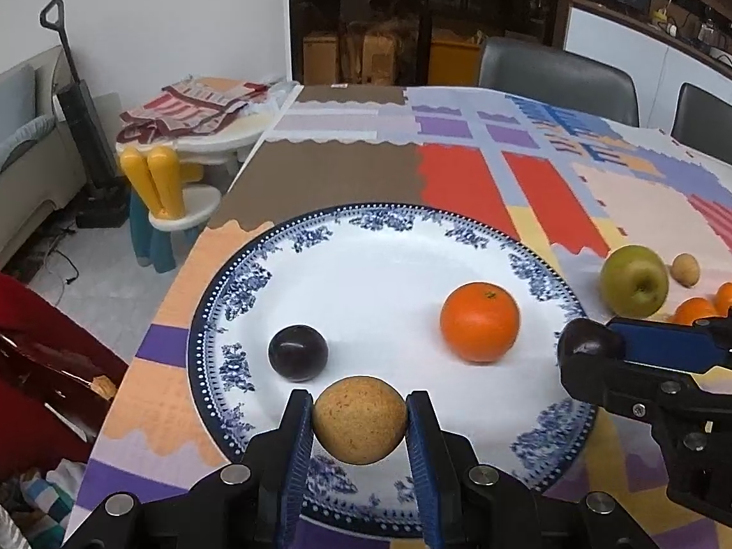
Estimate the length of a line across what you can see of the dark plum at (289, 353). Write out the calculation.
Real size ≈ 2.8 cm
Edge pixels: (267, 353), (328, 353)
Size in the image = 328 - 267 = 61 px
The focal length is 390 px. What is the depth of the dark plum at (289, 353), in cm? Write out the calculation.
Distance from the camera = focal length · real size / size in the image = 390 · 2.8 / 61 = 17.9 cm
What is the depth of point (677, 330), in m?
0.12
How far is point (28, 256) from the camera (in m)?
1.40
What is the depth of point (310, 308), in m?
0.22
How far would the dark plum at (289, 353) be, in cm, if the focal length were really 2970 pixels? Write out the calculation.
Distance from the camera = focal length · real size / size in the image = 2970 · 2.8 / 61 = 136.3 cm
